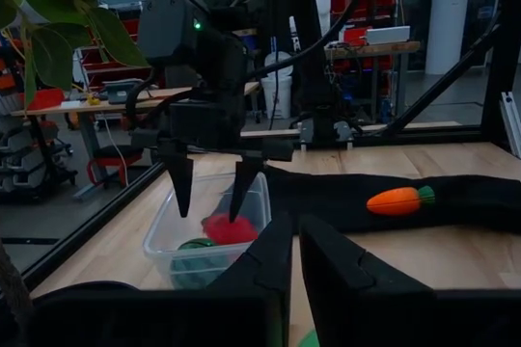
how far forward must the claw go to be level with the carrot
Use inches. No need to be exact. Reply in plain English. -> 12 inches.
